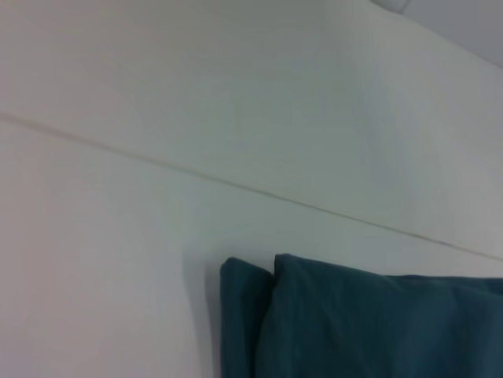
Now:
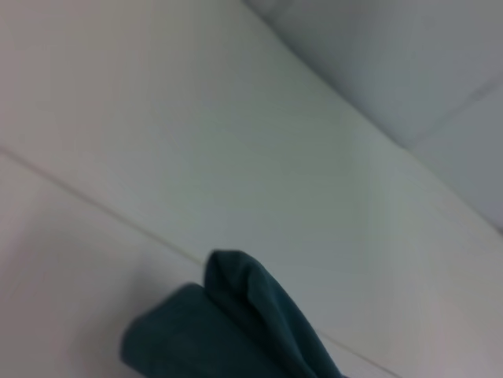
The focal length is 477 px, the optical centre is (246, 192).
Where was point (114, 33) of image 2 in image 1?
out of view
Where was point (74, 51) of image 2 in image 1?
out of view
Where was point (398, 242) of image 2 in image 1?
[386, 103]
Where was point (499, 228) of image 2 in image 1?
out of view
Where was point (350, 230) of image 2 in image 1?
[323, 100]
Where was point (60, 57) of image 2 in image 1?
out of view
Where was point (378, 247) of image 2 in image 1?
[361, 112]
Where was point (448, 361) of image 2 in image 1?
[462, 210]
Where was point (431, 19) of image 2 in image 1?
out of view
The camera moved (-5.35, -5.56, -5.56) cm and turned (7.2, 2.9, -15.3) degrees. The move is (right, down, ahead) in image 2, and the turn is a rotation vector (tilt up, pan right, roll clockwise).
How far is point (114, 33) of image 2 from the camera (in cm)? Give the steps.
In image 1: out of view, so can't triangulate
Depth by eye: about 46.7 cm
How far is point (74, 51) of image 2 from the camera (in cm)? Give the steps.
In image 1: out of view, so can't triangulate
Depth by eye: about 40.5 cm
